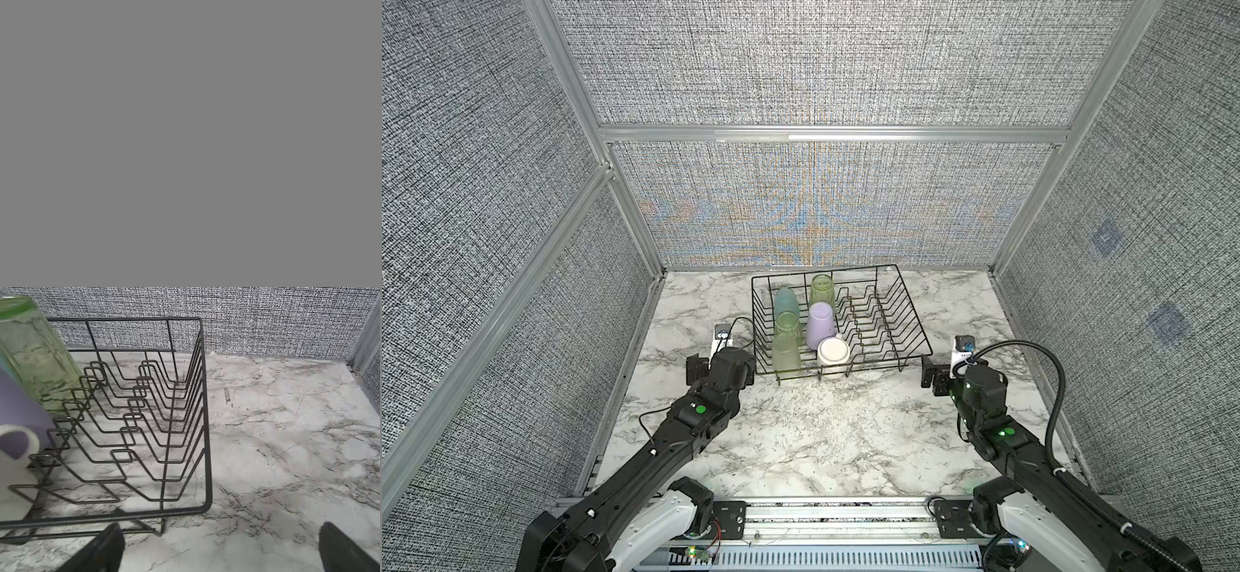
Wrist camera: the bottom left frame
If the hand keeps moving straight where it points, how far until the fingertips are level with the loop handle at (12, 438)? 13.1 cm forward.
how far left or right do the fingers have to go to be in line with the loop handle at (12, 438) Roughly 22.8 cm to the left for the loop handle at (12, 438).
